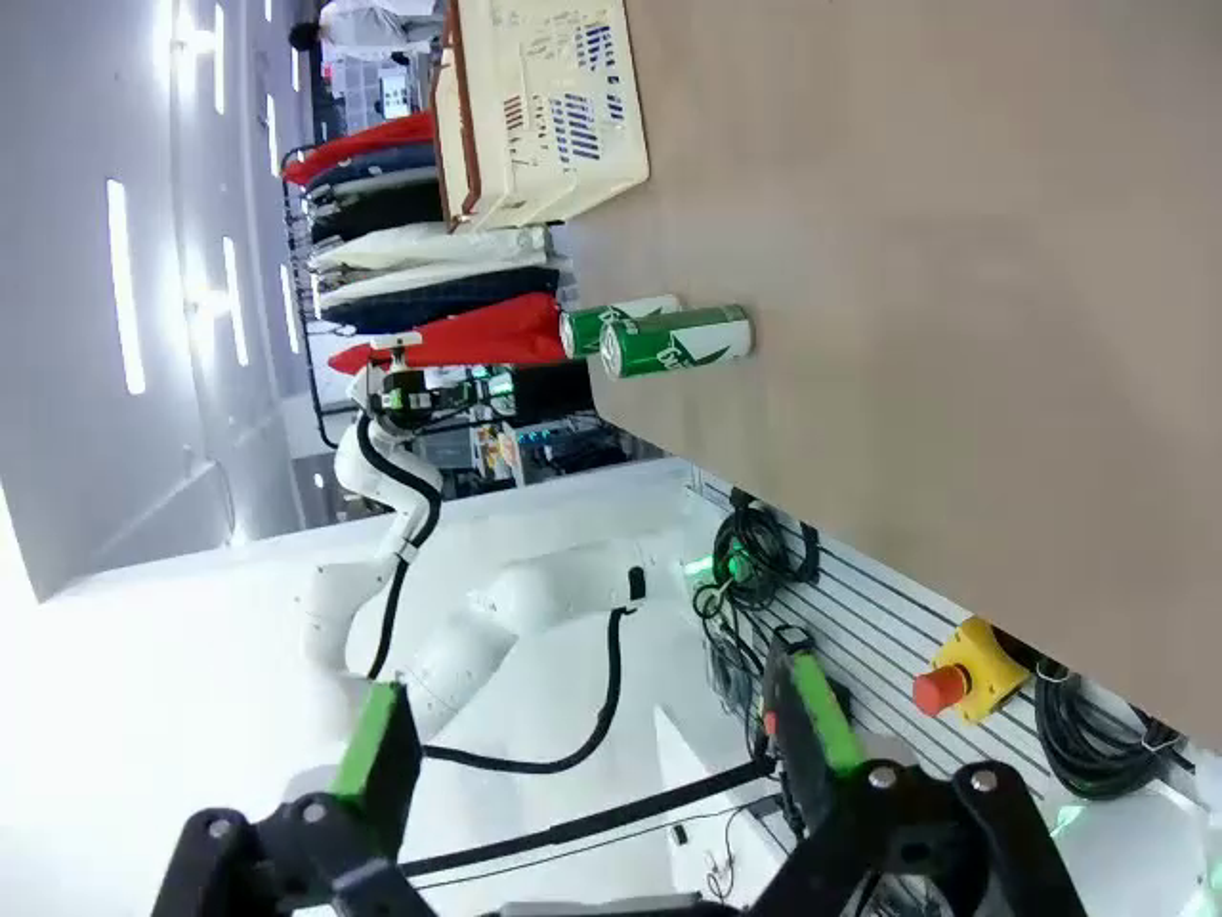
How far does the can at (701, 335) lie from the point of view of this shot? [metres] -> ~0.601 metres
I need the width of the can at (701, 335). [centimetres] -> ~4.9 centimetres
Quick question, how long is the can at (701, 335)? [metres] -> ~0.138 metres
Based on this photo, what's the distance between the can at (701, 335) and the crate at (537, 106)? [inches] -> ~13.2 inches
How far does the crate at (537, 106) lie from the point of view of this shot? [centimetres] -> ~68.1 centimetres
